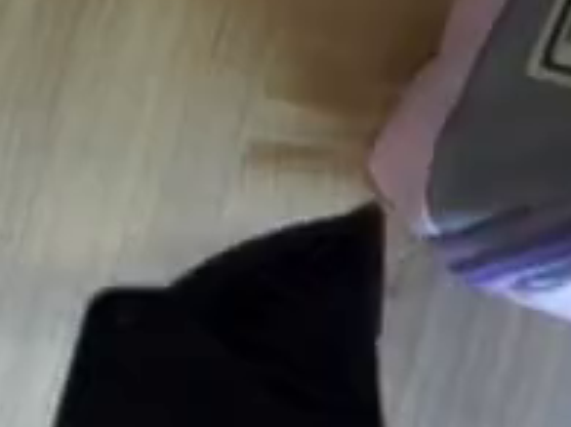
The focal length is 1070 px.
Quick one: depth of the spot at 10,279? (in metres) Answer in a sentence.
The spot at 10,279 appears at a camera distance of 0.27 metres.
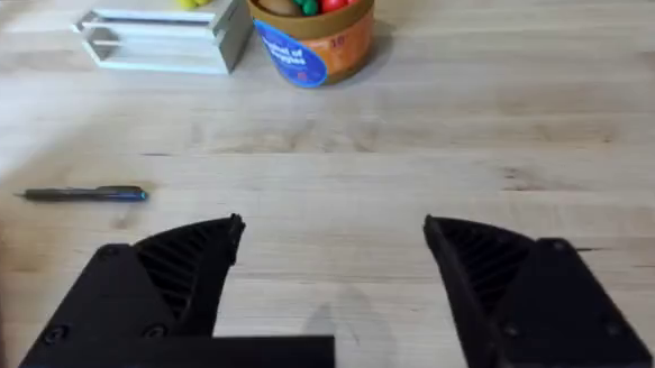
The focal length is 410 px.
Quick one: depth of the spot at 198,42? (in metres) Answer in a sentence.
The spot at 198,42 appears at a camera distance of 0.50 metres.
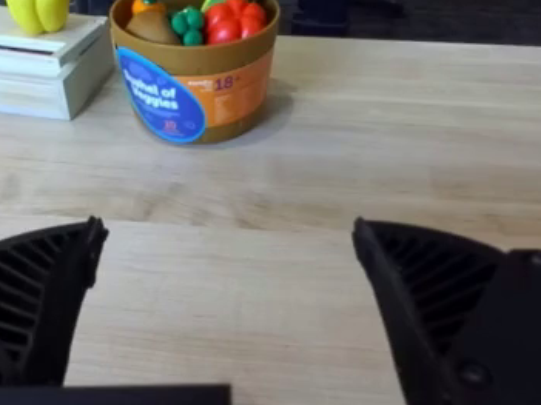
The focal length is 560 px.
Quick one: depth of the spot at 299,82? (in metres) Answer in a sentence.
The spot at 299,82 appears at a camera distance of 0.57 metres.
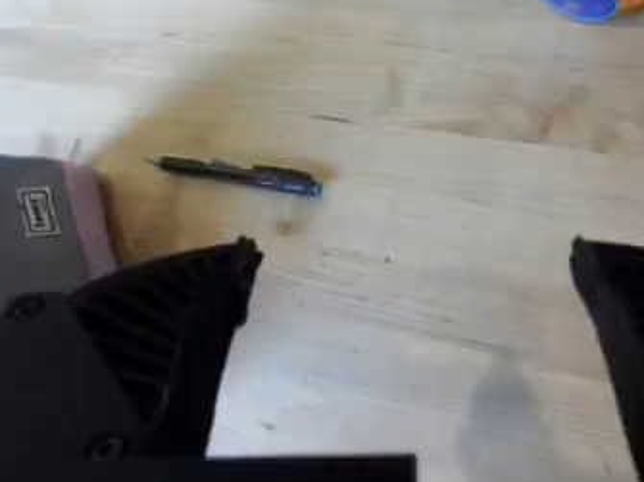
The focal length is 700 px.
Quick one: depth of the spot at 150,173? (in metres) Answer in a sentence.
The spot at 150,173 appears at a camera distance of 0.55 metres.
